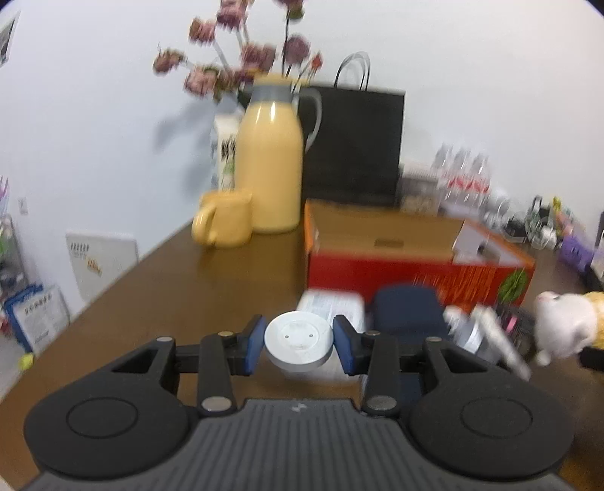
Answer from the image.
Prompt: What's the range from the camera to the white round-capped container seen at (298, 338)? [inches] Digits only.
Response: 5

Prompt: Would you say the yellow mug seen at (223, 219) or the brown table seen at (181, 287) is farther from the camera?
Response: yellow mug

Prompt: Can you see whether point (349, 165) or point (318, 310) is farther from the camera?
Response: point (349, 165)

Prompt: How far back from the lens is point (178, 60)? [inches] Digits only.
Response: 20

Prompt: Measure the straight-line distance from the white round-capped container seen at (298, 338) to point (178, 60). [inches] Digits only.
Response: 27

